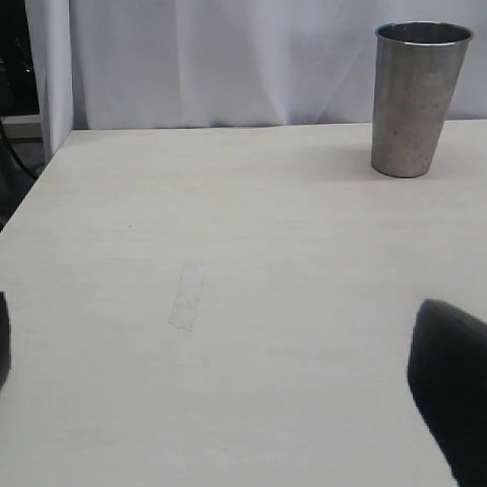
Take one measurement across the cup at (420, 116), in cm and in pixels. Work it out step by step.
Physical span ≈ 15.8 cm
Endpoints: (418, 175), (425, 21)
Apparent span = √((425 - 418)² + (175 - 21)²) = 154 px
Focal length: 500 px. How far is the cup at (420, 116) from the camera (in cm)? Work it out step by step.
Depth = focal length · physical span / apparent span = 500 · 15.8 / 154 = 51.3 cm
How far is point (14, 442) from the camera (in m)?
0.305
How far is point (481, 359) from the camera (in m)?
0.082
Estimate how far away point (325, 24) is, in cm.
61.4
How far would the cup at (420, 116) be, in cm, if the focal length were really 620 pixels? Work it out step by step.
Depth = focal length · physical span / apparent span = 620 · 15.8 / 154 = 63.6 cm
